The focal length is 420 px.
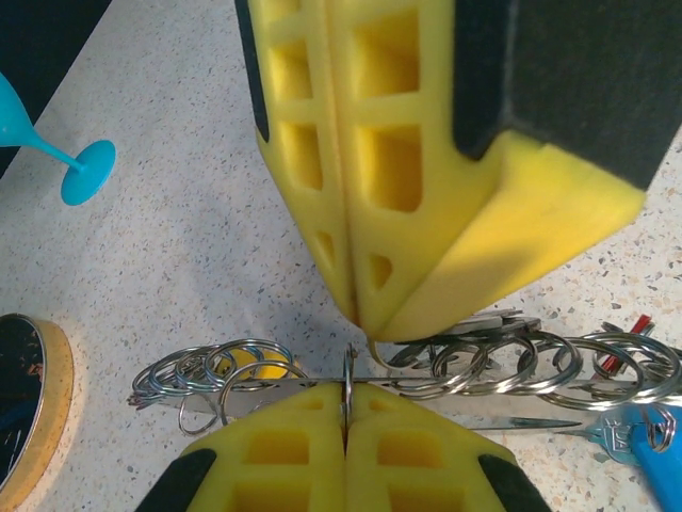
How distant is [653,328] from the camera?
0.553 feet

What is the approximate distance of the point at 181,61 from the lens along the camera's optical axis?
418mm

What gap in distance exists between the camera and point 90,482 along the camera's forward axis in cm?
26.5

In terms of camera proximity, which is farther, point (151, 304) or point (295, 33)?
point (151, 304)

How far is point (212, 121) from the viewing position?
14.00 inches

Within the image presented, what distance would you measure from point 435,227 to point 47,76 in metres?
0.649

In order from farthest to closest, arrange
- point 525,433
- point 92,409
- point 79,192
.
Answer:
point 79,192, point 92,409, point 525,433

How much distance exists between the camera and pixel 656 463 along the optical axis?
150 millimetres

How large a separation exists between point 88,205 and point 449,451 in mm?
421

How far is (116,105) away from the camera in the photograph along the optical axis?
0.444 metres

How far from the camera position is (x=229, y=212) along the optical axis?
30.3cm

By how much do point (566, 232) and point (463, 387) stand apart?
2.69 inches

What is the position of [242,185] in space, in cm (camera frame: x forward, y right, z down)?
(30.9, -7.3, -5.2)

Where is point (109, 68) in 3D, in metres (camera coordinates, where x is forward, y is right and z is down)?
(0.486, -0.274, -0.221)

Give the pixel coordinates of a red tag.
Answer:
(636,325)

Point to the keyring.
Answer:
(501,368)

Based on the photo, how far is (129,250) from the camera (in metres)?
0.338

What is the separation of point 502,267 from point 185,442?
9.80 inches

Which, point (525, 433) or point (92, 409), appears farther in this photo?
point (92, 409)
